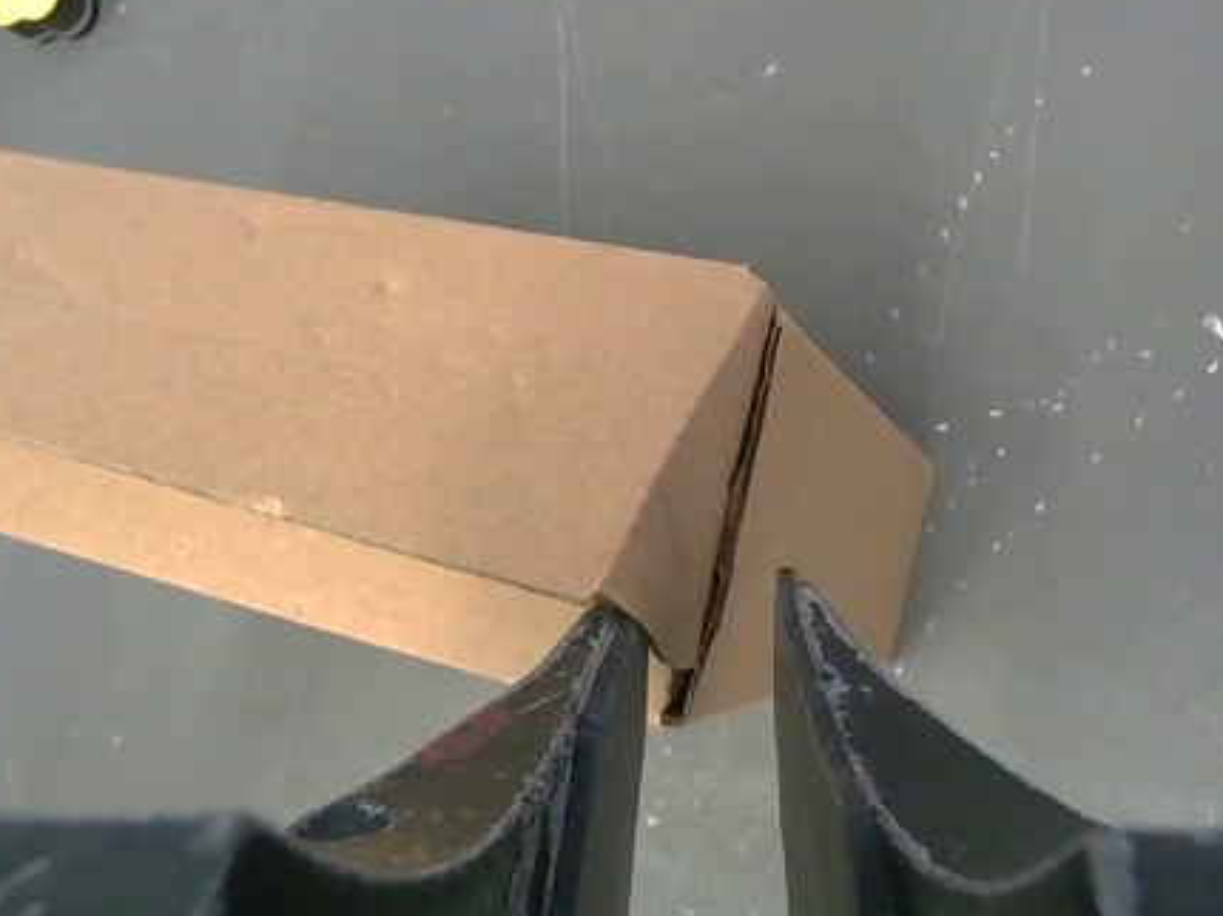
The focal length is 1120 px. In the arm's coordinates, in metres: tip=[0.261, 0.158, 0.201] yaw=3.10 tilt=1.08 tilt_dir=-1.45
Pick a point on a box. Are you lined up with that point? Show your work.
Box: pixel (408, 433)
Where the gripper would land if lowered straight down: (740, 606)
Error right in the picture ≈ -0.039 m
Error up in the picture ≈ 0.022 m
Picture right, in the arm's axes = (cos(yaw), sin(yaw)) = (cos(3.10), sin(3.10)) = (-0.999, 0.042)
Picture up, in the arm's axes = (-sin(yaw), cos(yaw)) = (-0.042, -0.999)
Move = error right × picture right + error up × picture up = -0.039 × (-0.999, 0.042) + 0.022 × (-0.042, -0.999) = (0.038, -0.024) m
New position = tip + move = (0.261, 0.158) + (0.038, -0.024) = (0.299, 0.134) m
Length of the move = √(0.038² + (-0.024)²) = 0.045 m
Lined up (within 0.02 m)? 0.045 ≥ 0.02, so no
